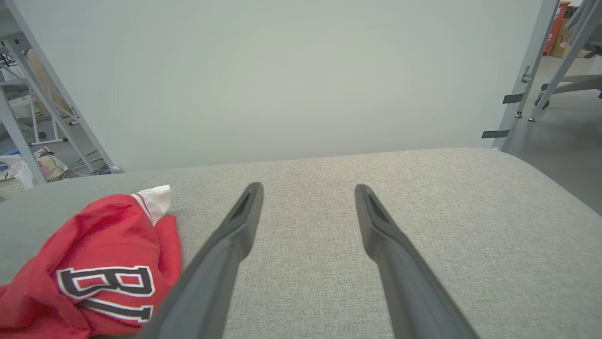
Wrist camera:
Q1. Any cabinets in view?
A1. nope

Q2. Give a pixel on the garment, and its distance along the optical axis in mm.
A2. (93, 273), 172 mm

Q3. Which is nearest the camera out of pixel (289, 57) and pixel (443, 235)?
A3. pixel (443, 235)

